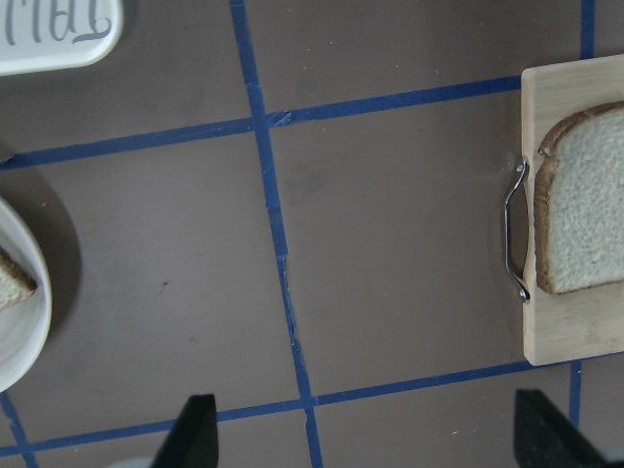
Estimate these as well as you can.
Q1. quick check: the plate at (18, 331) left or right of the tool tip
A1. Left

Q2. If the gripper moves 11 cm in the direction it points, is it still short of the bread at (599, 175), or not? Yes or no?
A2. Yes

Q3. My fingers vs the bread at (599, 175): how far apart, left to right, in cm?
A3. Right 18.2 cm

Q4. Should the gripper go up or down in the onboard camera view so it's aimed squarely at the bread at (599, 175)?
A4. Up

